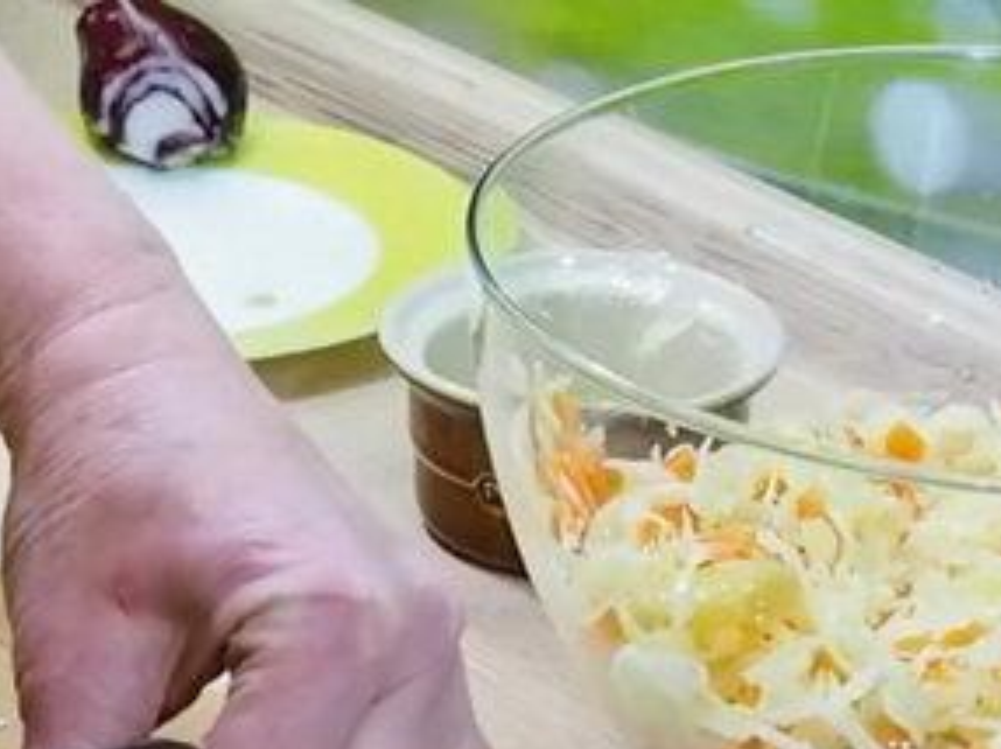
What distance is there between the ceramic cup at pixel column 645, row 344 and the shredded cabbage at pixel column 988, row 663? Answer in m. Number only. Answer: 0.22
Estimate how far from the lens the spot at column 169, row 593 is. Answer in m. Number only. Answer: 1.08
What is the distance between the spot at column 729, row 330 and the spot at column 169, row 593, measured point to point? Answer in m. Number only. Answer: 0.27
